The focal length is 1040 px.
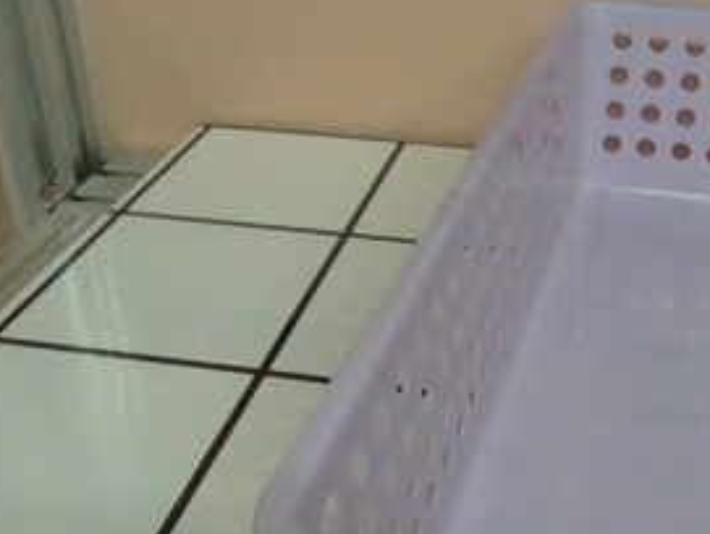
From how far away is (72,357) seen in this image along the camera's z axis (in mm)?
360

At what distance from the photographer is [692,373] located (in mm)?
328

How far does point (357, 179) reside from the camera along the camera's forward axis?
1.563ft

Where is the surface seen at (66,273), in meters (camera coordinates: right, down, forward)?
(-0.109, 0.003, 0.413)

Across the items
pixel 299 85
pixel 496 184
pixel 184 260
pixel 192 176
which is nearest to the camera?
pixel 496 184

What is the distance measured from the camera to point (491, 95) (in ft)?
1.618

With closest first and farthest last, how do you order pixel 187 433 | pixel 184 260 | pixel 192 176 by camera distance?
pixel 187 433 → pixel 184 260 → pixel 192 176

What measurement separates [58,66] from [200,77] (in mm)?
68

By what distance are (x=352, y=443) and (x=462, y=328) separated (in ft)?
0.272

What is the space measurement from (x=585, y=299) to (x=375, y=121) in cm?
18.1

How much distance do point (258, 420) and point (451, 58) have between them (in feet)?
0.762

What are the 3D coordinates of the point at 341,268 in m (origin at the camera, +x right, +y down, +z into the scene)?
(-0.004, 0.001, 0.406)

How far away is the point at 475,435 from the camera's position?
0.299 metres

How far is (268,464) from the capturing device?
30.5cm

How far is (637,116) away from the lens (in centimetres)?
43.9

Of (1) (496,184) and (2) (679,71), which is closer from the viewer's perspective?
(1) (496,184)

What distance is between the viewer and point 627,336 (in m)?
0.349

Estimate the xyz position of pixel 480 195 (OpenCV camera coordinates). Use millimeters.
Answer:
(34, -19, 280)

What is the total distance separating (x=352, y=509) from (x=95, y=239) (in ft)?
0.875

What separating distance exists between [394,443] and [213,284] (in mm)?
193

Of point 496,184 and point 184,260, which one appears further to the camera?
point 184,260

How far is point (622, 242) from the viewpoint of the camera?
0.409m

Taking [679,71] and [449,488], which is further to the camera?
[679,71]
